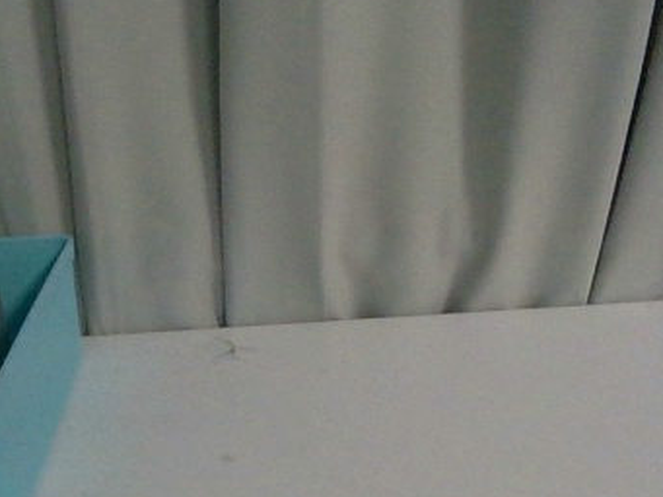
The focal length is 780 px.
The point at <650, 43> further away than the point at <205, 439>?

Yes.

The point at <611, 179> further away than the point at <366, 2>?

Yes.

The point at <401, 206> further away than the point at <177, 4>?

Yes.

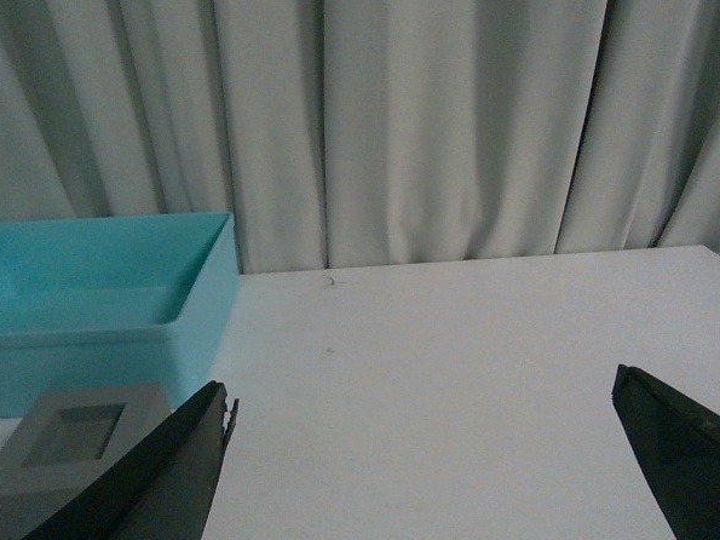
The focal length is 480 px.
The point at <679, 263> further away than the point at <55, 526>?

Yes.

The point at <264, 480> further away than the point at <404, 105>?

No.

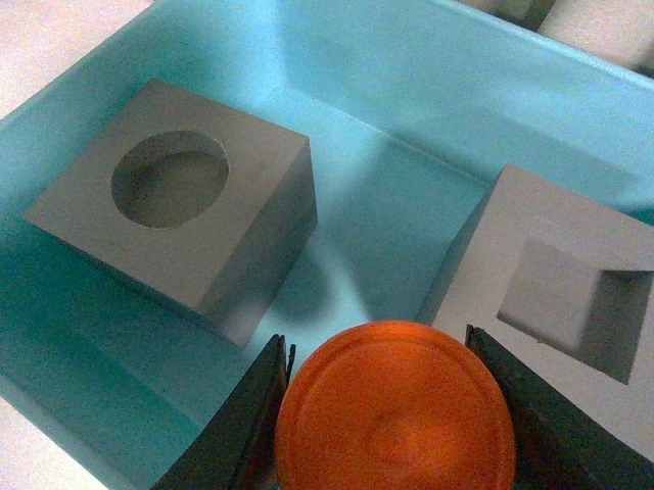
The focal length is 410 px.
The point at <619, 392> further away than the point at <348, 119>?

No.

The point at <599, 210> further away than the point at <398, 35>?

No.

